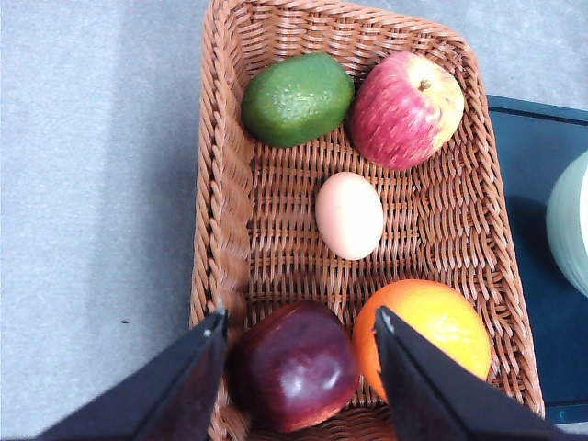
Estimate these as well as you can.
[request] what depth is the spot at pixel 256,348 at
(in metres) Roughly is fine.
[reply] approx. 0.21 metres
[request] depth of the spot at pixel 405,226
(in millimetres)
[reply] approx. 314 millimetres
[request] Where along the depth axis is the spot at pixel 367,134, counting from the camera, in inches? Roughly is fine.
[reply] approx. 11 inches
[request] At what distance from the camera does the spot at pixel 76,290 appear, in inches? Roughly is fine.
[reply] approx. 10 inches
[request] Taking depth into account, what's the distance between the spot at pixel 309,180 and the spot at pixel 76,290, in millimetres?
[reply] approx. 165 millimetres
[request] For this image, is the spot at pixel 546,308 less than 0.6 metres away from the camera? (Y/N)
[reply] Y
